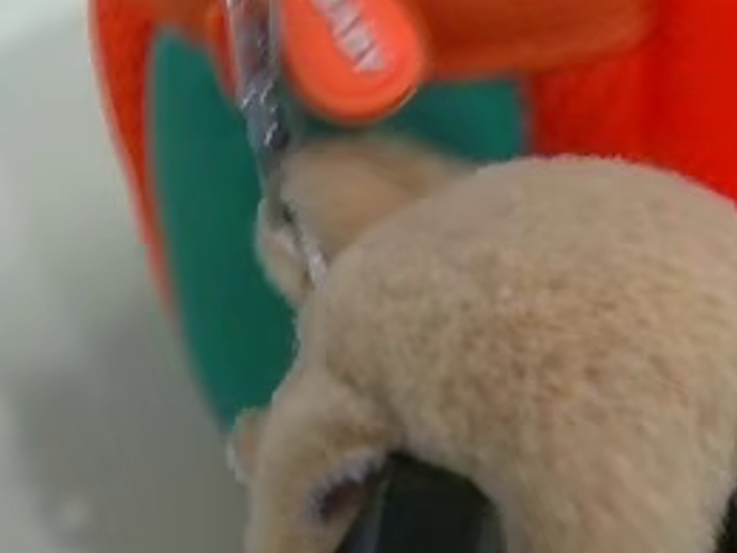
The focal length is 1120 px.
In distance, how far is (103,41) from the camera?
0.544ft

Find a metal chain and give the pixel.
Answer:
[267, 100]

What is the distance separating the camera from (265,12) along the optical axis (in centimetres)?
12.1

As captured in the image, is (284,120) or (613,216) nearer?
(613,216)

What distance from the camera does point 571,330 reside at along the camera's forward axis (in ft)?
0.25

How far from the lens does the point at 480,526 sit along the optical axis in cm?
6.9

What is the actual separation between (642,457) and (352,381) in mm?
25

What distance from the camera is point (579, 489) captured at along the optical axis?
7.1 centimetres

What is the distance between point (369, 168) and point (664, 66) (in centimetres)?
3.7

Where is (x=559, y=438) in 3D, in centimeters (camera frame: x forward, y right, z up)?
(7.3, 1.3, -1.1)

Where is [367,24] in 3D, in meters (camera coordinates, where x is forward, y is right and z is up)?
(0.118, 0.000, 0.026)

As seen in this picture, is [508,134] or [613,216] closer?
[613,216]

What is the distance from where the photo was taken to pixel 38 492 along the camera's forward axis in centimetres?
23.3

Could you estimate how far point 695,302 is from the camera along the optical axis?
0.259 feet

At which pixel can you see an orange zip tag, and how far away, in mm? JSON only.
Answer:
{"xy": [333, 1], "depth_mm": 118}

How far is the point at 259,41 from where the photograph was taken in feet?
0.40

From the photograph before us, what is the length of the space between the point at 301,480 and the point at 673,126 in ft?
0.22
